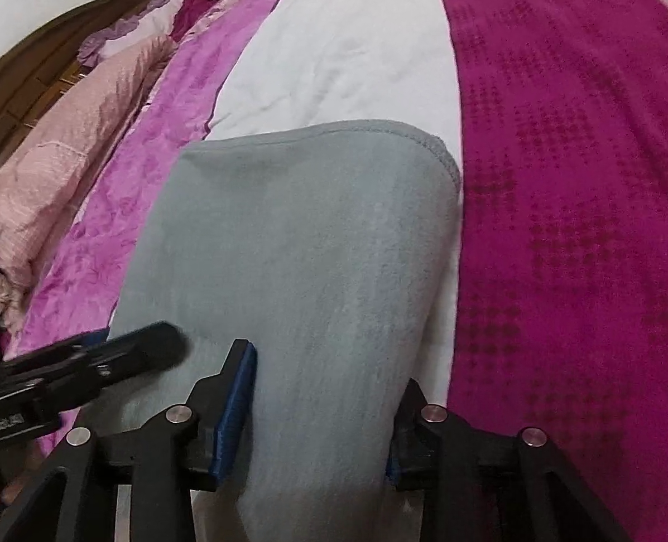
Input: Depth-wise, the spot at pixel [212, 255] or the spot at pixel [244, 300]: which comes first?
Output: The spot at pixel [244, 300]
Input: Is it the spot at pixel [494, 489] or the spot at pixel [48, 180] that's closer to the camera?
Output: The spot at pixel [494, 489]
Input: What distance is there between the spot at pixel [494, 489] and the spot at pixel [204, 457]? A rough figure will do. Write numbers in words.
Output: Sixty-nine millimetres
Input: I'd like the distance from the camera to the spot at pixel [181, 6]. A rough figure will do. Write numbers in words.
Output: One thousand one hundred seventy-eight millimetres
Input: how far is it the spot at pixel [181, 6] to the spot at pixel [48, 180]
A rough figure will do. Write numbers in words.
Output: One thousand three hundred eight millimetres
